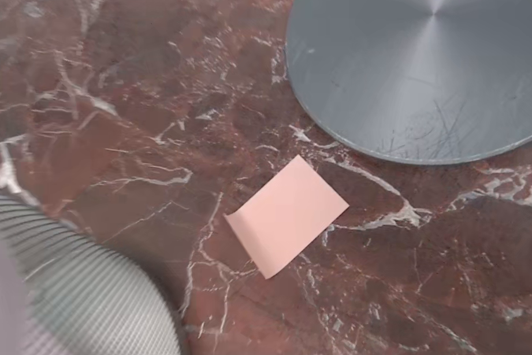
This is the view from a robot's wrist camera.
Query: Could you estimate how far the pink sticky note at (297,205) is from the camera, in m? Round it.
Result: 0.27 m.
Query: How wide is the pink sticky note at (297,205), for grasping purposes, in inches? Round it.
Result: 3 in.
